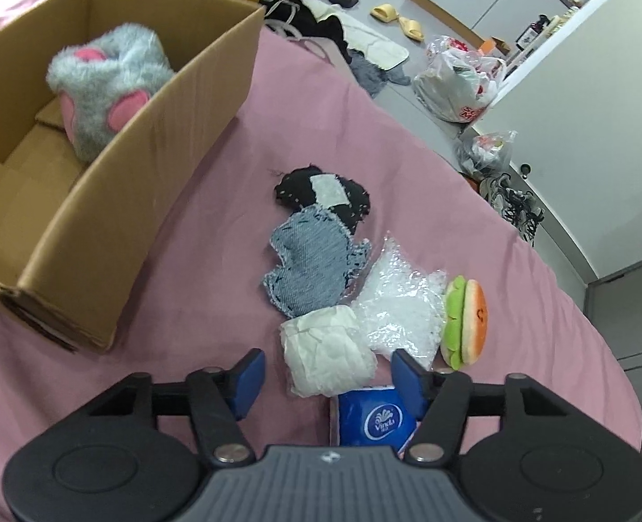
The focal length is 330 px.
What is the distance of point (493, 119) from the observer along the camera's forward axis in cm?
99.3

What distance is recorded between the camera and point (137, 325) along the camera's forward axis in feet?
0.487

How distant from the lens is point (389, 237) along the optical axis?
203mm

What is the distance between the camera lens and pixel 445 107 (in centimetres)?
105.5

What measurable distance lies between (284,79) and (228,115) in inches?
3.50

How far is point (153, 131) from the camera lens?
0.341 feet

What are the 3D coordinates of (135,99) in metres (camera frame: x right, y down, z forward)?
(-0.092, -0.081, 0.132)

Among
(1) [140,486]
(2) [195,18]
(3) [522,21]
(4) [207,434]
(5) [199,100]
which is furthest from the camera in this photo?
(3) [522,21]

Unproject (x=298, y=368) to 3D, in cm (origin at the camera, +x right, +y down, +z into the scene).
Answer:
(-1.1, 4.9, 14.9)

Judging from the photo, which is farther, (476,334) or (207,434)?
(476,334)

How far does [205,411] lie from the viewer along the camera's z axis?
2.92 inches

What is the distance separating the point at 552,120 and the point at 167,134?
1.195 meters

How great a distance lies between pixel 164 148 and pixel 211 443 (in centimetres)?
11.1

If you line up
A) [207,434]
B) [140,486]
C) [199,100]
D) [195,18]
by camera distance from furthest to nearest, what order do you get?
[195,18], [199,100], [207,434], [140,486]

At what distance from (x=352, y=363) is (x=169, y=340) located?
91 millimetres

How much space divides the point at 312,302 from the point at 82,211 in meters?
0.121

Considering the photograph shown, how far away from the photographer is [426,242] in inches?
9.35

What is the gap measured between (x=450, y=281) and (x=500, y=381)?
9.0cm

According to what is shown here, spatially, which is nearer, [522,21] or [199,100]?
[199,100]

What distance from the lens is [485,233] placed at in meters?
0.266

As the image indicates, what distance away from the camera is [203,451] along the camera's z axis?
59mm

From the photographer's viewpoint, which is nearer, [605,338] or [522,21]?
[605,338]

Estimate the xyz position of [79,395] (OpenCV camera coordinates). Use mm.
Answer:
(-120, 64, 121)
